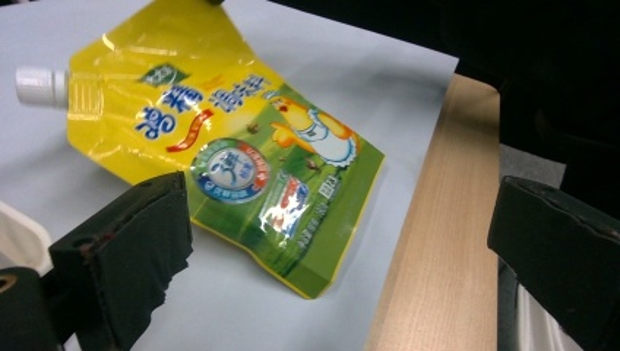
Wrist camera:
Prompt: Depth reading at pixel (0, 214) in centimeters? A rough figure will do.
Response: The scene depth at pixel (0, 214) is 12 cm.

Prompt: distance from camera to pixel (142, 34) in centimeters? A rough figure will do.
Response: Seen from the camera, pixel (142, 34) lies at a depth of 21 cm.

Prompt: What is the distance between pixel (142, 34) and pixel (528, 165), measured point to point in centimeters? A rough figure will do.
Response: The 3D distance between pixel (142, 34) and pixel (528, 165) comes to 153 cm.

Prompt: Which of pixel (528, 165) and pixel (386, 328) is the camera farther from?
Response: Checking pixel (528, 165) against pixel (386, 328), the farther from the camera turns out to be pixel (528, 165).

Prompt: distance from camera to pixel (300, 262) in centimeters? A rough figure will do.
Response: The photo places pixel (300, 262) at a depth of 17 cm.

